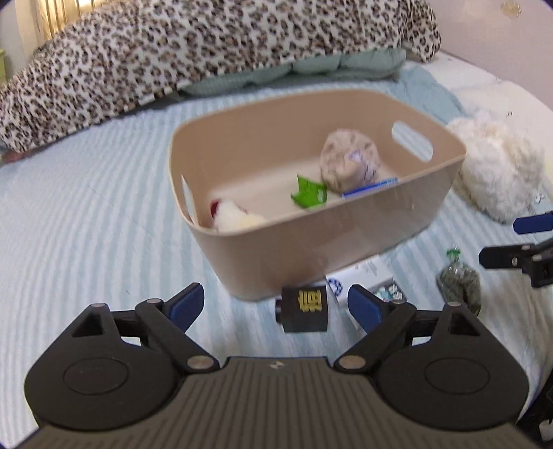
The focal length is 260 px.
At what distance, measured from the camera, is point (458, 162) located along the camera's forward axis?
0.198m

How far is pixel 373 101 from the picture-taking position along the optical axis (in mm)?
325

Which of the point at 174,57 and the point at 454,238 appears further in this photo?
the point at 174,57

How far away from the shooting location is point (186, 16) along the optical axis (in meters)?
0.406

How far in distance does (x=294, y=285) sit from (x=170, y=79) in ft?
1.807

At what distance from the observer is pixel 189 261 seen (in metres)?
0.266

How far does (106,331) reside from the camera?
0.067 m

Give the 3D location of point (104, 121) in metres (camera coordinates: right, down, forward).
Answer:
(-0.446, -0.267, 0.515)

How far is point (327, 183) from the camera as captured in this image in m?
0.339

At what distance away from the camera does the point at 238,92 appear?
0.584m

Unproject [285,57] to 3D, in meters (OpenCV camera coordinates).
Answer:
(0.020, -0.411, 0.536)

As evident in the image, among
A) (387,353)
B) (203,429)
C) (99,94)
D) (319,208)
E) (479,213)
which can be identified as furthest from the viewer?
(99,94)

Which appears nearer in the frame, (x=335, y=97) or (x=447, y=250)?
(x=447, y=250)

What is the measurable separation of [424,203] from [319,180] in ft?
0.527

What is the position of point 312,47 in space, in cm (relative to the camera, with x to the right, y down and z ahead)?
(8.8, -44.3, 52.8)

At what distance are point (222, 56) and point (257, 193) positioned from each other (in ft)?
1.295

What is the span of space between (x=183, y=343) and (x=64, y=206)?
0.424m

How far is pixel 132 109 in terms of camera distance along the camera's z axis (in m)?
0.542

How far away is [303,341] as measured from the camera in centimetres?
21.0

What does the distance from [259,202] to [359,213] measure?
171 mm

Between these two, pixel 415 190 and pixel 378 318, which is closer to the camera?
pixel 378 318

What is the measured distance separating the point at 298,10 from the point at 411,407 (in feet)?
2.249

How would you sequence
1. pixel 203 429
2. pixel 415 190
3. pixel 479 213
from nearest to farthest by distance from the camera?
pixel 203 429
pixel 415 190
pixel 479 213
